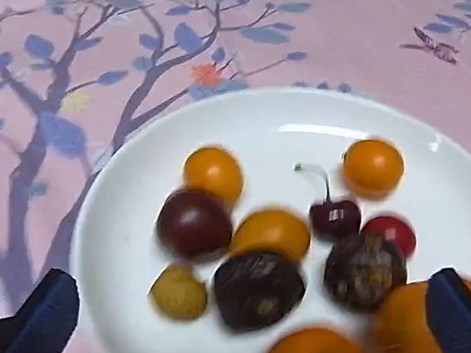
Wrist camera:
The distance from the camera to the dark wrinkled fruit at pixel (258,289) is 19.2 centimeters.
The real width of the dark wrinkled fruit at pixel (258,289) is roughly 4.0 centimeters.
